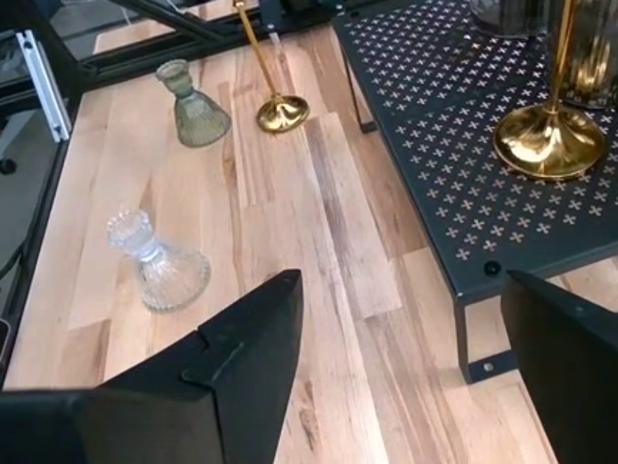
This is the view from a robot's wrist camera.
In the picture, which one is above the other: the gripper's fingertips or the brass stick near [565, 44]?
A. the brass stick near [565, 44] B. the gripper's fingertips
A.
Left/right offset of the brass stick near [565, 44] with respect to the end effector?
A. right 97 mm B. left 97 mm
A.
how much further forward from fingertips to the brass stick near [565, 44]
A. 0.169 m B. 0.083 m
A.
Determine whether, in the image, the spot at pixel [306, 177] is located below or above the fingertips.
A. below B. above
B.
